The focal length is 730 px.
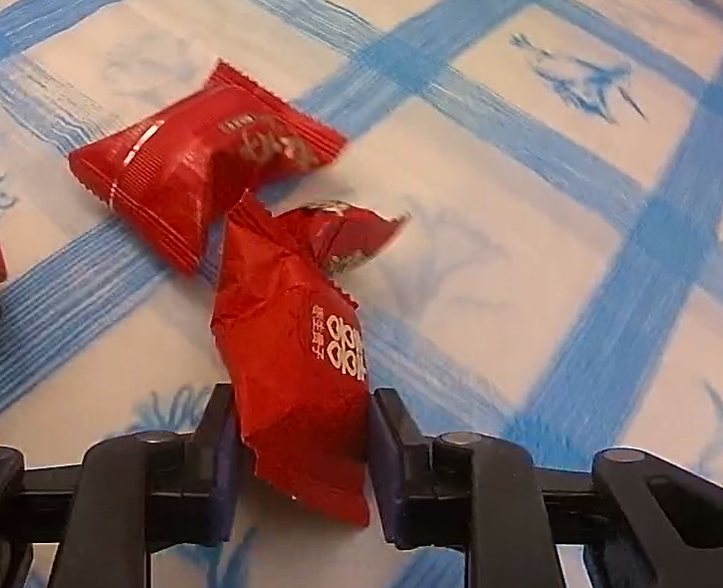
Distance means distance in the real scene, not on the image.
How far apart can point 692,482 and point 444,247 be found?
140 millimetres

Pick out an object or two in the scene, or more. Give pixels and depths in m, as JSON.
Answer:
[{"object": "table", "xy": [604, 256], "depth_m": 0.229}]

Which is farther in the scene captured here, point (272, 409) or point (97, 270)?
point (97, 270)

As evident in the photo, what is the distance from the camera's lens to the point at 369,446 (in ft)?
0.43

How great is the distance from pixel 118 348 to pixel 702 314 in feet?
0.57

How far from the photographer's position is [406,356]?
0.630ft

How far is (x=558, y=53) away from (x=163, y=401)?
0.22m

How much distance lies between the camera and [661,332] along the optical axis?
0.701 feet

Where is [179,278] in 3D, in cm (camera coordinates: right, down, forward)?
(-4.7, -0.4, 19.2)

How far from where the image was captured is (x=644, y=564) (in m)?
0.07

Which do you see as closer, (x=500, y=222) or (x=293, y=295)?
(x=293, y=295)

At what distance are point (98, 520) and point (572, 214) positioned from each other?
0.20m

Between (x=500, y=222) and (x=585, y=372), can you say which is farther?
(x=500, y=222)

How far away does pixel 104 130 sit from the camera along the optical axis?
21.9cm

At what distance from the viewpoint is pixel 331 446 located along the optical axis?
5.30 inches

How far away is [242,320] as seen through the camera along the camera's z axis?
14.1cm

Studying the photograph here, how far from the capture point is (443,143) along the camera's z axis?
0.24 metres

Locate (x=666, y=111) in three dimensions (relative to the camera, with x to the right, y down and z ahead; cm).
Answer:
(12.9, -7.4, 28.8)
